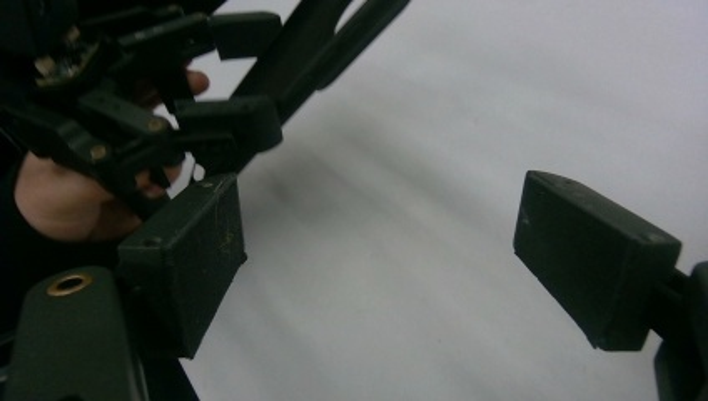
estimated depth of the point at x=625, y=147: 198 mm
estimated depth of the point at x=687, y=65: 209 mm
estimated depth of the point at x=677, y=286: 64 mm
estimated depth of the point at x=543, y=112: 228 mm
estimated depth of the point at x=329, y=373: 195 mm
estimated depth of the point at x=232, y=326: 232 mm
